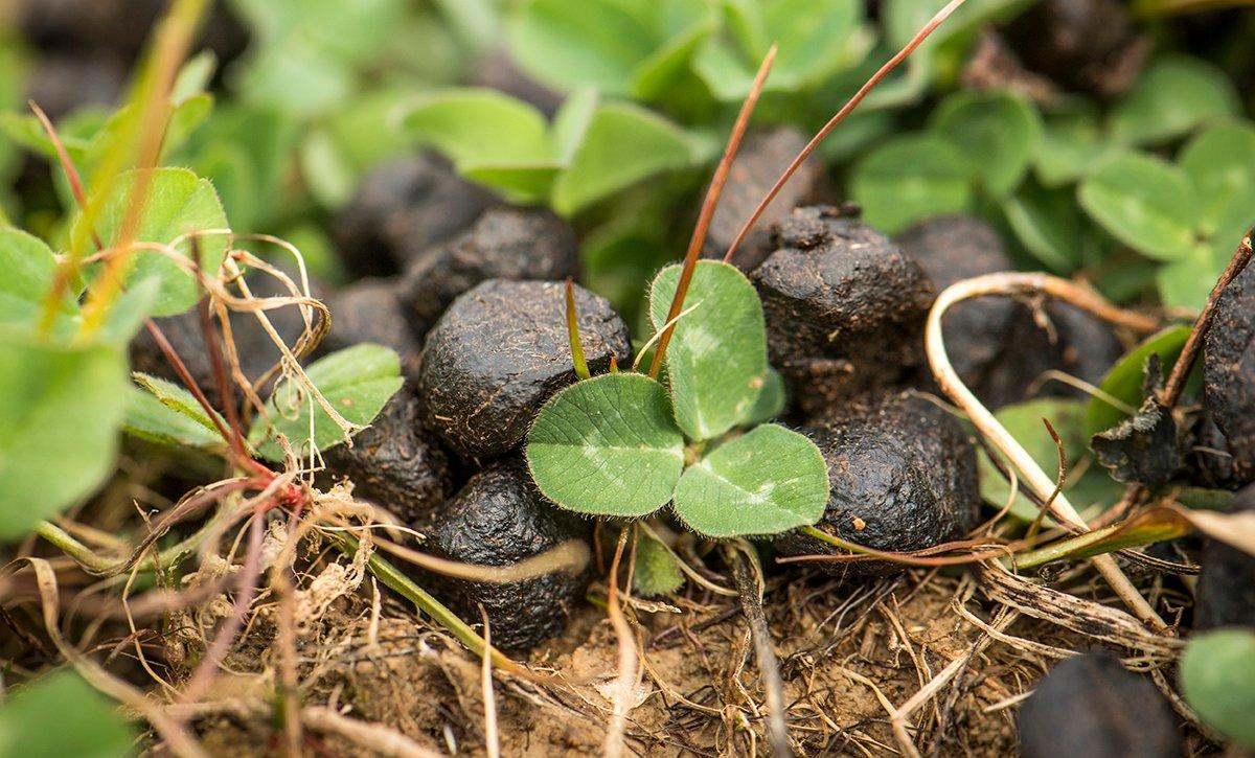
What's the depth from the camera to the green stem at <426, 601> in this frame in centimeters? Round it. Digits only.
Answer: 8
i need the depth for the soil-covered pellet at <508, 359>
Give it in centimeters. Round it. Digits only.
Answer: 8
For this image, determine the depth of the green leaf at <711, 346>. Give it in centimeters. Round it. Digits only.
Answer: 9
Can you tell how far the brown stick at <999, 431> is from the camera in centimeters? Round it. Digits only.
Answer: 9
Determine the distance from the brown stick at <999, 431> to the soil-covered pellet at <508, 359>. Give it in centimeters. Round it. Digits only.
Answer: 3
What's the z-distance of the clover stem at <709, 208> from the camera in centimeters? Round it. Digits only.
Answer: 8
